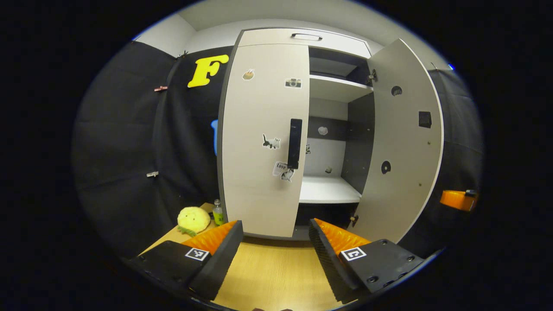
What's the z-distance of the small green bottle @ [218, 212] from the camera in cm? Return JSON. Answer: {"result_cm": 58.3}
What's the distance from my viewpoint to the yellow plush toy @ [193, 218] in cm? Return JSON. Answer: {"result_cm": 54.4}
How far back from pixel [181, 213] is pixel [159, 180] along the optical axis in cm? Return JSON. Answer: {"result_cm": 23.5}
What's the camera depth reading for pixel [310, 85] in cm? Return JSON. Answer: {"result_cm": 45.1}
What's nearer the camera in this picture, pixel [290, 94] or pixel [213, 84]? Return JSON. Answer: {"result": "pixel [290, 94]"}
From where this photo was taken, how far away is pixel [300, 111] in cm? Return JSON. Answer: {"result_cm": 37.1}
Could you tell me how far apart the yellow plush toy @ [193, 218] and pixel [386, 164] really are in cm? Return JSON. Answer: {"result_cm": 84.2}
